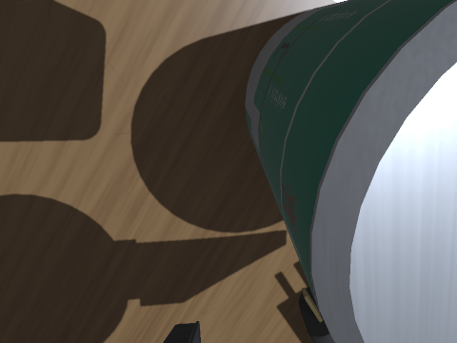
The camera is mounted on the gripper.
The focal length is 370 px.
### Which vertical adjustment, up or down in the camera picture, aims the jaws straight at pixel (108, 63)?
Up.

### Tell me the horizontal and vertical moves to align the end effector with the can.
Right 8 millimeters, up 55 millimeters.

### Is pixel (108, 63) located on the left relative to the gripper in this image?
Yes.

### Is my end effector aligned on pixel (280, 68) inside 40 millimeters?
No.

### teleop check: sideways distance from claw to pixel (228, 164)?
Left 30 millimeters.

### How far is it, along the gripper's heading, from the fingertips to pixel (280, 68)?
14 millimeters.

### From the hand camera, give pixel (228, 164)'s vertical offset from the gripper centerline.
Up 28 millimeters.

